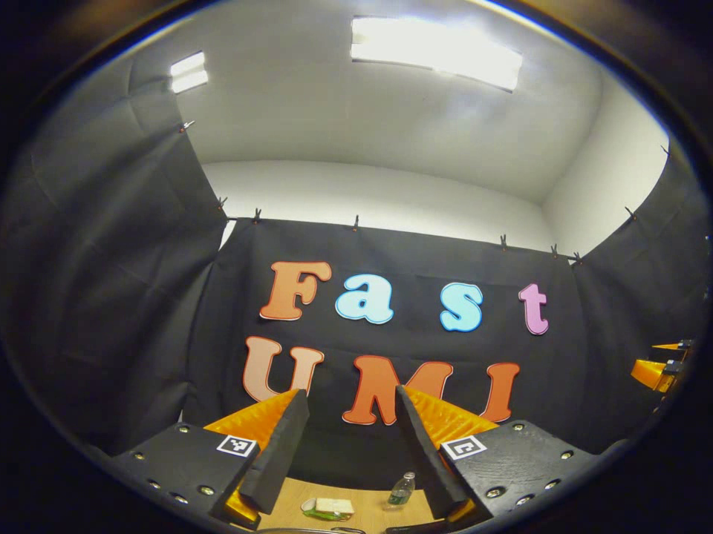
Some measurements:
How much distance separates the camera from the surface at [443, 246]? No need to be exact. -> I'd say 103 centimeters.
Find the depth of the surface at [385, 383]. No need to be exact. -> About 70 centimeters.
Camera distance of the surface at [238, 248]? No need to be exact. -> 101 centimeters, roughly.
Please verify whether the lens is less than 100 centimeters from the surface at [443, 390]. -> Yes
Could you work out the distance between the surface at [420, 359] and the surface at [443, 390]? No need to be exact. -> 15 centimeters
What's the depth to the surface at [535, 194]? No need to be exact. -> 216 centimeters.
